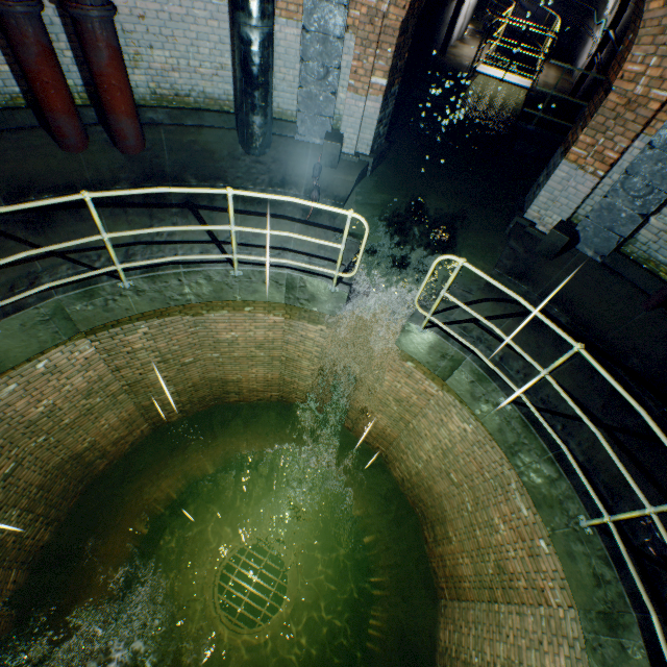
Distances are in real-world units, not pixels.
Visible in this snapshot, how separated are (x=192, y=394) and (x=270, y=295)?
12.9ft

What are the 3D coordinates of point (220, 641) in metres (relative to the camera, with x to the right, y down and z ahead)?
(-3.58, 9.76, 10.57)

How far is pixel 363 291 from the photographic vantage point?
5570mm

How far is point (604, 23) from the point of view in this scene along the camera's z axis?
10.8 metres

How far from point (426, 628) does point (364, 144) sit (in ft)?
33.5

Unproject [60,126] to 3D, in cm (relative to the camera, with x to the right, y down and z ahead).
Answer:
(-416, -316, 509)

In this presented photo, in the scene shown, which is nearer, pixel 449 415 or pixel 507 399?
pixel 507 399

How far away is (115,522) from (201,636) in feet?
16.8

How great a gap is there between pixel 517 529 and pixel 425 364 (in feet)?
8.86

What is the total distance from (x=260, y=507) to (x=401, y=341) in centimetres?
1081

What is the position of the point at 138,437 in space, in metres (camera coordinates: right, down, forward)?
(-4.53, 2.40, 7.73)

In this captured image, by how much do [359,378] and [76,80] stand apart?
6.98 meters

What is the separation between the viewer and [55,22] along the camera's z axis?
15.4 feet

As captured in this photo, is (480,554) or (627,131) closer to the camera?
(627,131)

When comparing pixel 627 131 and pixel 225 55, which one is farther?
pixel 225 55

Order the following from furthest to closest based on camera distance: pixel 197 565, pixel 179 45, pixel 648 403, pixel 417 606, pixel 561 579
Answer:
pixel 197 565
pixel 417 606
pixel 179 45
pixel 648 403
pixel 561 579

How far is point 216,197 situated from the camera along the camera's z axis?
575cm

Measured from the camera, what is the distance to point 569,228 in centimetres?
566

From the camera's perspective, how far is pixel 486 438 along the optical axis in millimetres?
5156

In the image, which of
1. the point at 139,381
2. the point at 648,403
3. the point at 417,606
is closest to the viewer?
the point at 648,403

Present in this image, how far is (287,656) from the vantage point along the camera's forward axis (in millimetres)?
10562

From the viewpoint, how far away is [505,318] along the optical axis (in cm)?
512

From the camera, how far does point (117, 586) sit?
393 inches
